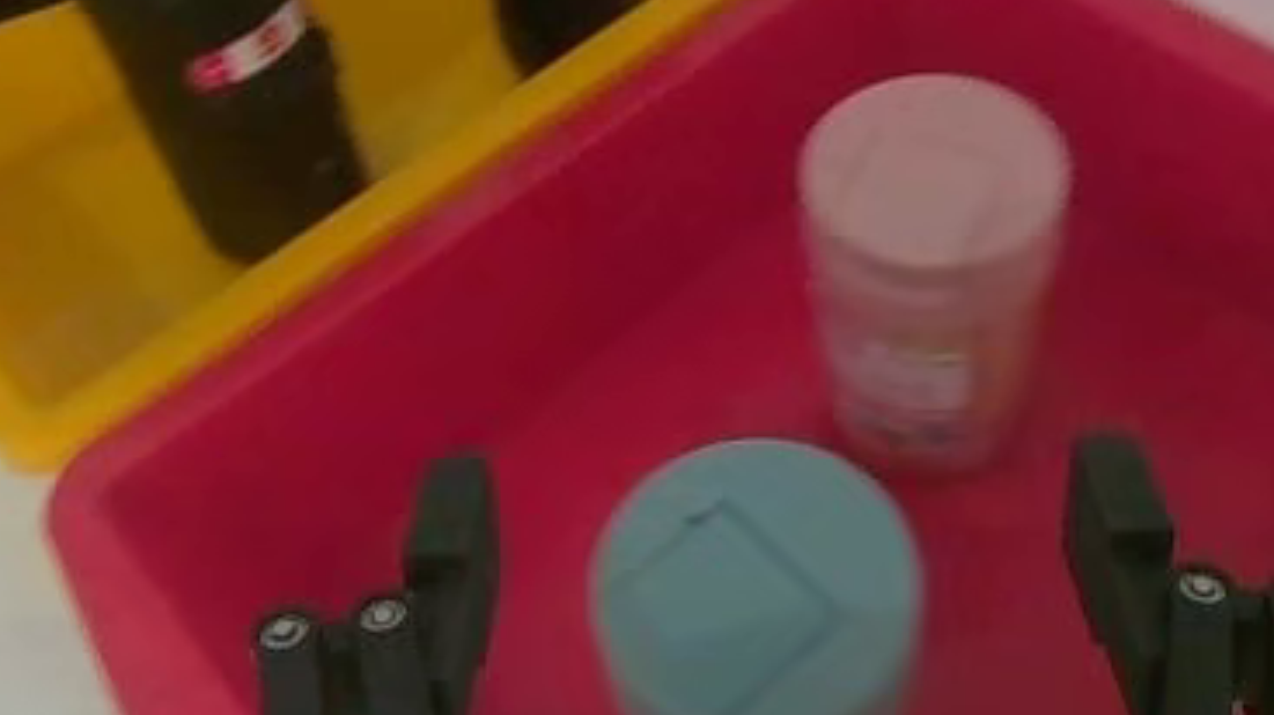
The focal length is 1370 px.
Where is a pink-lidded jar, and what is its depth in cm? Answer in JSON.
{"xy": [935, 178], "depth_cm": 25.6}
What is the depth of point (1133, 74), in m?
0.307
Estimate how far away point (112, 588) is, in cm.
22.8
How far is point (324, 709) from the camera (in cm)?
13.9
